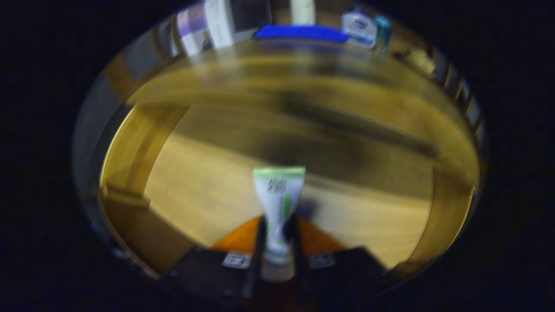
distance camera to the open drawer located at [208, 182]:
16.9 cm
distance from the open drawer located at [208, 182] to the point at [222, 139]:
7.2 cm
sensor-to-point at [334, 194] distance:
15.9 cm
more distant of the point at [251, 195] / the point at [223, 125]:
the point at [223, 125]
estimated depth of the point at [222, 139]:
19.0 cm
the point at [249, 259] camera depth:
6.3 cm
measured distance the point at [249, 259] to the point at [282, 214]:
5.8 cm
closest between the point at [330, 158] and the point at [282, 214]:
the point at [282, 214]
